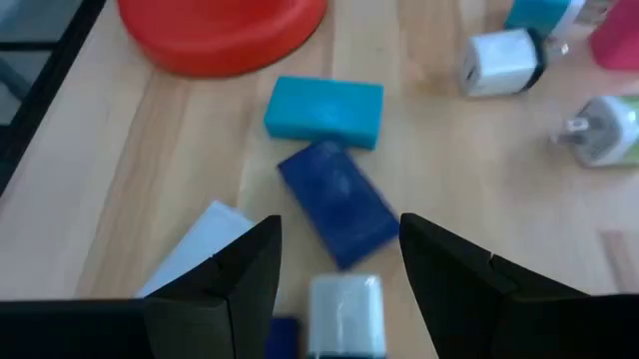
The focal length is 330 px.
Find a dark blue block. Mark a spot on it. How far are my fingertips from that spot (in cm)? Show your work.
Where the fingertips would meet: pixel (350, 232), depth ≈ 10.9 cm
Dark blue block: pixel (353, 219), depth ≈ 14.8 cm
Forward = object depth - fingertip depth = 14.8 - 10.9 = 3.9 cm
Right of the fingertips ≈ 0.5 cm
Down from the fingertips ≈ 0.1 cm
Total distance = √(forward² + right² + down²) = √(3.9² + 0.5² + 0.1²) = 3.9 cm
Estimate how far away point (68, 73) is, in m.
0.229
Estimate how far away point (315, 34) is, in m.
0.226
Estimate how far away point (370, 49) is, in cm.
21.6
